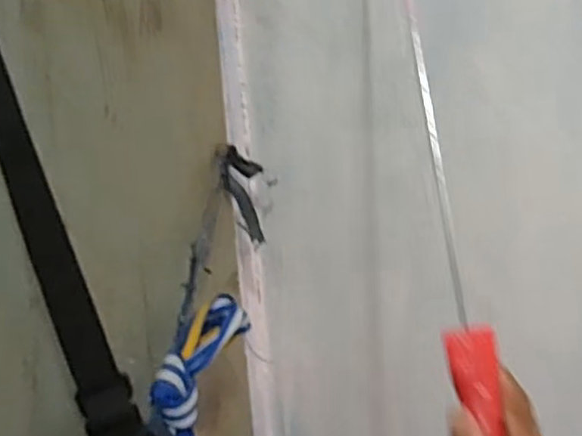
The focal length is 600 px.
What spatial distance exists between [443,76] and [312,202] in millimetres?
188

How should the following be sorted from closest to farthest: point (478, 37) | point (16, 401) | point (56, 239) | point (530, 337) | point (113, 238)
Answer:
point (56, 239), point (16, 401), point (113, 238), point (478, 37), point (530, 337)

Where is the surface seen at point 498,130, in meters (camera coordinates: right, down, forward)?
(0.201, -0.085, 0.549)

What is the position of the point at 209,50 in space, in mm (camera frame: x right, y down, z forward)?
(-69, -153, 557)

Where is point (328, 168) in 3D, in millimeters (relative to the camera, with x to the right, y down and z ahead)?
(42, -51, 618)

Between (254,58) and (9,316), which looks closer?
(9,316)

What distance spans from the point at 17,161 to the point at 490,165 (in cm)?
40.4

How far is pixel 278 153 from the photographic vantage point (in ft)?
2.080

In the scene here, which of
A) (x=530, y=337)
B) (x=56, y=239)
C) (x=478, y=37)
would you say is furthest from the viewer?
(x=530, y=337)

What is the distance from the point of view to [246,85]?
2.072 ft

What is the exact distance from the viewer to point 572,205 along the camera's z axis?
1.798 ft

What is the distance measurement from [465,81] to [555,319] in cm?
26.7

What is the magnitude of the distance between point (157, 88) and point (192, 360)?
0.665ft

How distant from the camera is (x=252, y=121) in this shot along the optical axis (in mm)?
638

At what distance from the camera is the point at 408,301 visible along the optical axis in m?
0.616

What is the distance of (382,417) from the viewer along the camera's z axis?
665 mm

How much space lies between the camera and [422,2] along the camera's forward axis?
0.536m

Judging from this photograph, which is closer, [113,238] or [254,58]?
[113,238]

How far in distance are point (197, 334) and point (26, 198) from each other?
194 mm

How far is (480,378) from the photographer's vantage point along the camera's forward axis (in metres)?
0.362

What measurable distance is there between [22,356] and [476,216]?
389 mm

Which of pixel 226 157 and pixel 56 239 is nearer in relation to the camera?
pixel 56 239

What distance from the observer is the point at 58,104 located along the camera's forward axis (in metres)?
0.391
